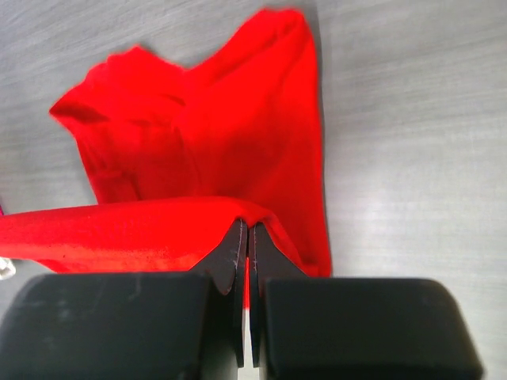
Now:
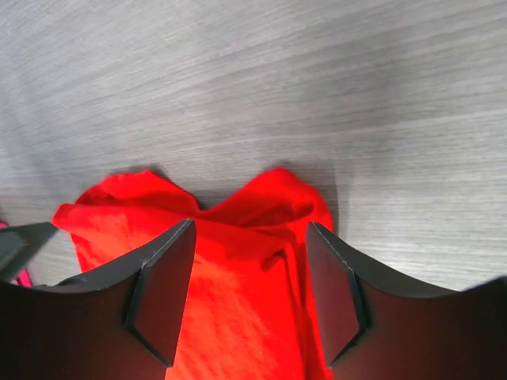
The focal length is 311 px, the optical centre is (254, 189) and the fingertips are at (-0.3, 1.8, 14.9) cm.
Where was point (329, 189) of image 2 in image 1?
[314, 25]
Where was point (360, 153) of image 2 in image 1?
out of view
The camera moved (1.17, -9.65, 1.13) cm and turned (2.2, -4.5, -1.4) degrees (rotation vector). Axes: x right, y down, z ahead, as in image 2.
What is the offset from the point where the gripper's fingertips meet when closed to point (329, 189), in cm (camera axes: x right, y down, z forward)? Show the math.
In image 1: (314, 25)
Lens distortion: small
With the camera's turn undone = (314, 25) rotated by (-2.2, 4.5, 1.4) degrees = (342, 39)
Disparity in y = 39 - 189 = -150 px
Pixels from centre = 39 - 189 = -150 px
Depth = (focal length · move down - pixels from centre · move ahead) / disparity = (311 · (-9.65) - (-150) · 1.13) / (-150) = (-3001.15 - (-169.5)) / (-150) = -2831.65 / (-150) = 18.9 cm
Right of the camera = (x - centre x) · depth / focal length = (329 - 254) · 18.9 / 311 = 4.6 cm
Down from the camera = (y - centre y) · depth / focal length = (189 - 189) · 18.9 / 311 = 0.0 cm
Offset = (right, down, depth) - fingertips = (4.6, 0.0, 18.9) - (-0.3, 1.8, 14.9) = (4.9, -1.8, 4.0) cm
Between the fingers? no
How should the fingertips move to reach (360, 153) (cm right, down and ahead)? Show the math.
In image 1: out of view, so can't triangulate
Depth by eye ≈ 17.0 cm
Right of the camera = (x - centre x) · depth / focal length = (360 - 254) · 17.0 / 311 = 5.8 cm
Down from the camera = (y - centre y) · depth / focal length = (153 - 189) · 17.0 / 311 = -2.0 cm
Offset = (right, down, depth) - fingertips = (5.8, -2.0, 17.0) - (-0.3, 1.8, 14.9) = (6.1, -3.8, 2.1) cm
Between the fingers? no
